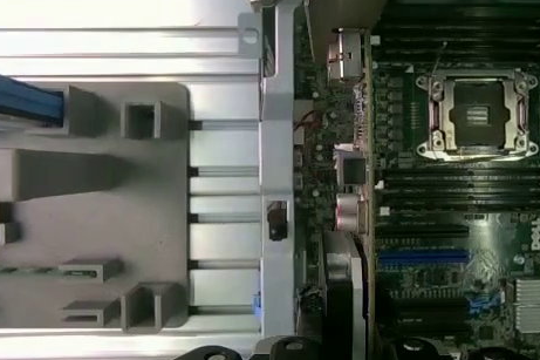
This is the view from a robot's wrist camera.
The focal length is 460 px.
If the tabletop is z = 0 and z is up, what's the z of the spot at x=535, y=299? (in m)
Around 0.019m
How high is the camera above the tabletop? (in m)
Around 0.396m
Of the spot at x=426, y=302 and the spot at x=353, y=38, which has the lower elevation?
The spot at x=426, y=302
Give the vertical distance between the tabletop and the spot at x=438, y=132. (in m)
Around 0.018m
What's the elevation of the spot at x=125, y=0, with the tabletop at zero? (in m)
Around 0.000m
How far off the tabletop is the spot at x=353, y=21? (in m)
Around 0.253m
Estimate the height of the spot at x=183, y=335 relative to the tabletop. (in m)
Around 0.000m
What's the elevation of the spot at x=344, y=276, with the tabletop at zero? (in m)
Around 0.259m
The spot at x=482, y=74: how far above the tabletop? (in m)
Around 0.017m
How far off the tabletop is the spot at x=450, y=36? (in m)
Around 0.018m
